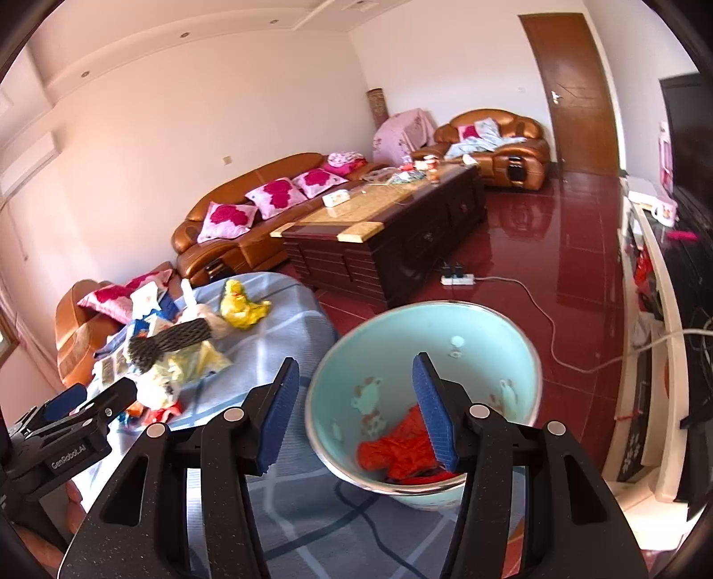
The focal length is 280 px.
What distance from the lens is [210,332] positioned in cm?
32.2

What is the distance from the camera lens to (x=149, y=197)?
2.085 metres

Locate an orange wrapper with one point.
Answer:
(401,450)

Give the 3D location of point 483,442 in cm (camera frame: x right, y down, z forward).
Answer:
(3.6, 4.1, 6.1)

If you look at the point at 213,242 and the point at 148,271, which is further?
the point at 148,271

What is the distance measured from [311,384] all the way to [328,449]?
0.249 ft

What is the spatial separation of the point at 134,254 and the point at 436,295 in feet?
8.928

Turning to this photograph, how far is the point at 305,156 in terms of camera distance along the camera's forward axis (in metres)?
2.874

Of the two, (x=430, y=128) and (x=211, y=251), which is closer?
(x=211, y=251)

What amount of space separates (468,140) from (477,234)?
1379 millimetres

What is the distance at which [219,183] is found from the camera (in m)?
2.553

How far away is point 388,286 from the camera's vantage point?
1.224m

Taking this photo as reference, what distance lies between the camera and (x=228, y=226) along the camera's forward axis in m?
2.111

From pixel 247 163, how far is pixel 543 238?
2936 mm

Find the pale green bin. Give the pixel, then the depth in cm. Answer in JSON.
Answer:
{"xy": [446, 348], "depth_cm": 33.4}

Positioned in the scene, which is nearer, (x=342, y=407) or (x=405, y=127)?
(x=342, y=407)

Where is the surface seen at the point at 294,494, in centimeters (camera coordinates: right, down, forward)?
(-5.9, 20.4, 21.8)

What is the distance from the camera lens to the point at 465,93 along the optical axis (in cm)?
266.1

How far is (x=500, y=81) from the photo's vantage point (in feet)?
7.367
